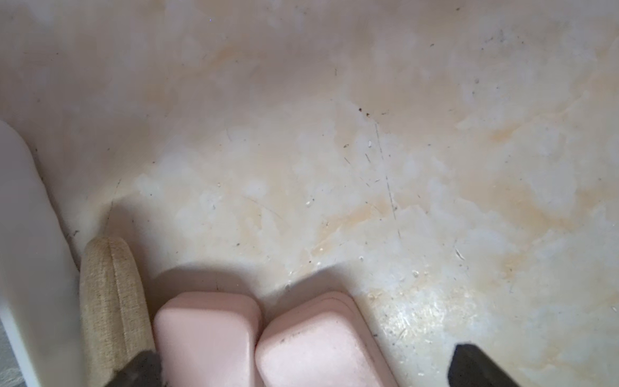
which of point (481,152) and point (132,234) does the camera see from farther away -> point (132,234)
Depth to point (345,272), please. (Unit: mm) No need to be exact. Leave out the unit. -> 241
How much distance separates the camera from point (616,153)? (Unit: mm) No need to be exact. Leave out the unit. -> 204
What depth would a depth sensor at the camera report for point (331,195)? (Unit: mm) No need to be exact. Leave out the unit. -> 236
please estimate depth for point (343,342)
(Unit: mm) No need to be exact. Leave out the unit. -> 216
